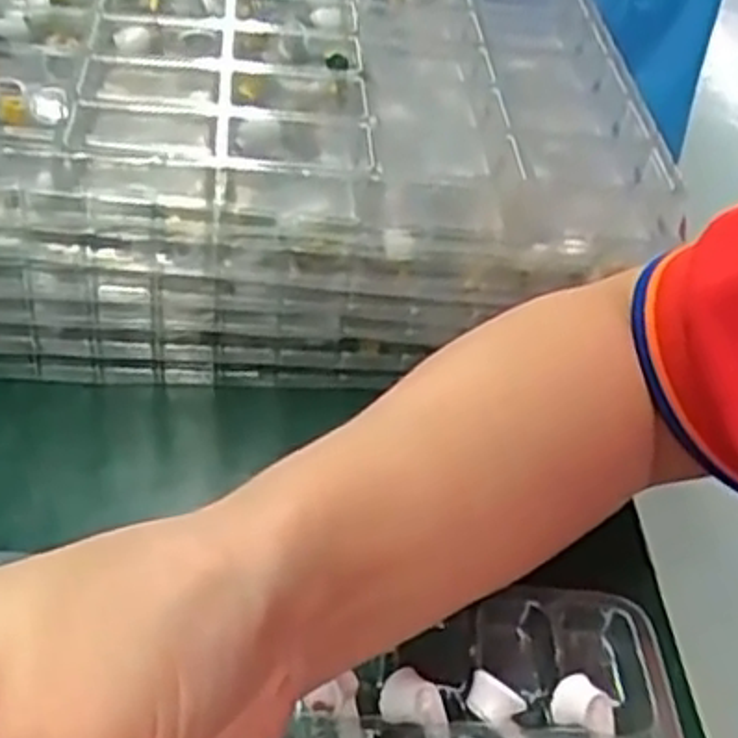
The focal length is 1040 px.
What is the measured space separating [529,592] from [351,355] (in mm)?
148

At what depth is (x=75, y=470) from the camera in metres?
0.38

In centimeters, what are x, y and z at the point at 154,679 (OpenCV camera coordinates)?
(-3.4, 5.0, 16.2)

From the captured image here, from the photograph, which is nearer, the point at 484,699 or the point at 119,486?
the point at 484,699

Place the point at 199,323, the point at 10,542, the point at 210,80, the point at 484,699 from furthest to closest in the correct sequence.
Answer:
the point at 210,80 → the point at 199,323 → the point at 10,542 → the point at 484,699

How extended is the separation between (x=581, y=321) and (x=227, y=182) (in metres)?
0.14

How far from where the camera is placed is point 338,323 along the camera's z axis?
42.0cm

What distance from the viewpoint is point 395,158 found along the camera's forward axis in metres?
0.44

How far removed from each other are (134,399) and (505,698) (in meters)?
0.21

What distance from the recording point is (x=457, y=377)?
299mm

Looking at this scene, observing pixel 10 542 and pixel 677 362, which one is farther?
pixel 10 542

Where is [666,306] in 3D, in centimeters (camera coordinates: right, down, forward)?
(8.9, -1.8, 31.9)

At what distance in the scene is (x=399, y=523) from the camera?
0.24 metres

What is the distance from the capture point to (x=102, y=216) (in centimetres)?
38.8

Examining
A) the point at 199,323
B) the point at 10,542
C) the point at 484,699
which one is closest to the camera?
the point at 484,699

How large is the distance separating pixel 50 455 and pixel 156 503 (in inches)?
1.81

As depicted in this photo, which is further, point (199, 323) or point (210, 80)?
point (210, 80)

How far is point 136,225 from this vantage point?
1.280 feet

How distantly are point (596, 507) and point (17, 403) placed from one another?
231 mm

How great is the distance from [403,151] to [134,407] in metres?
0.15

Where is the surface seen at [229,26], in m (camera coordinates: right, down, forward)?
(-0.063, -0.152, 0.475)

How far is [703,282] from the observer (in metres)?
0.31

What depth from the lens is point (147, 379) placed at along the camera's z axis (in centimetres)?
42.6
